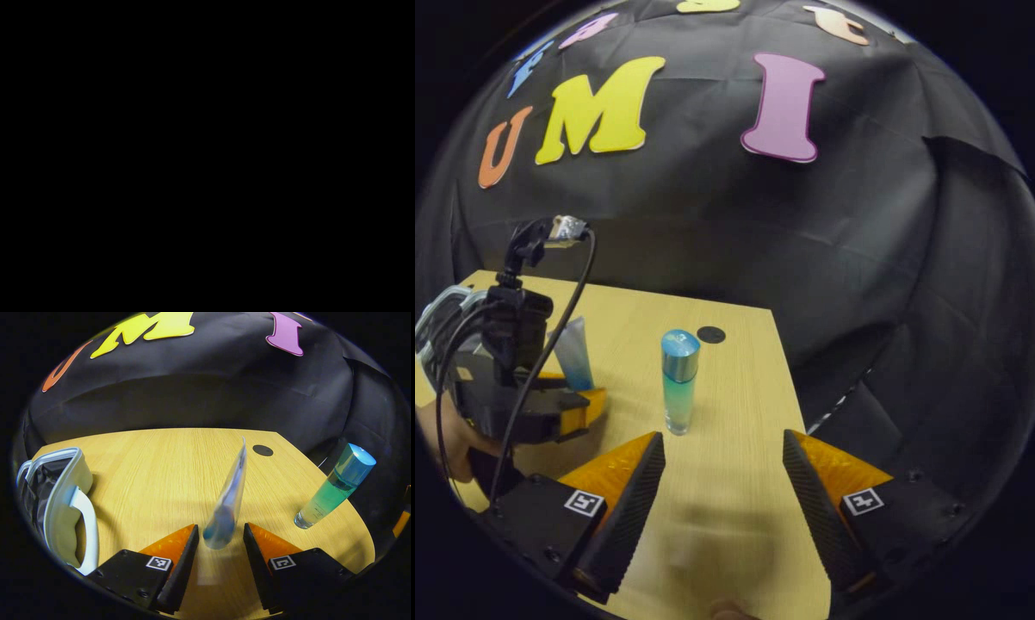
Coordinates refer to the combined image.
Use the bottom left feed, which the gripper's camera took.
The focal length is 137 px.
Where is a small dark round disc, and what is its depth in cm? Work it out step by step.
Position in the image: (262, 450)
Edges: (252, 447), (273, 453)
Span in pixels = √((273 - 252)² + (453 - 447)²) = 22 px
Real span ≈ 5.4 cm
Depth = focal length × real span / span in pixels = 137 × 5.4 / 22 = 33.6 cm
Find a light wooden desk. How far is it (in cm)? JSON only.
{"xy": [157, 470], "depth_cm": 21.3}
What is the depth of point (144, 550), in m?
0.08
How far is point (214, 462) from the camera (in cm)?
25.5
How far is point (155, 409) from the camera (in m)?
0.31
